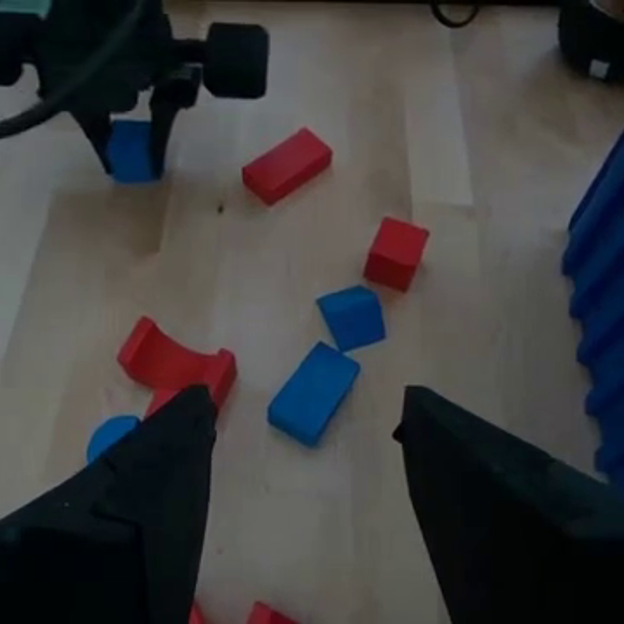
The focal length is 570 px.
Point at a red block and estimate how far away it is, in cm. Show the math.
Location: (299, 158)
Edges: (251, 190), (323, 142)
Apparent size = sqrt((323 - 251)^2 + (190 - 142)^2) = 87 px
Real size ≈ 6.4 cm
Depth = focal length * real size / apparent size = 570 * 6.4 / 87 = 41.9 cm
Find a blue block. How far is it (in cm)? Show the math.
Location: (305, 401)
Edges: (289, 378), (337, 407)
Apparent size = sqrt((337 - 289)^2 + (407 - 378)^2) = 56 px
Real size ≈ 3.1 cm
Depth = focal length * real size / apparent size = 570 * 3.1 / 56 = 31.6 cm
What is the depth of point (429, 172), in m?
0.41
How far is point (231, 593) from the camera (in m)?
0.28
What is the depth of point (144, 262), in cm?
38.1
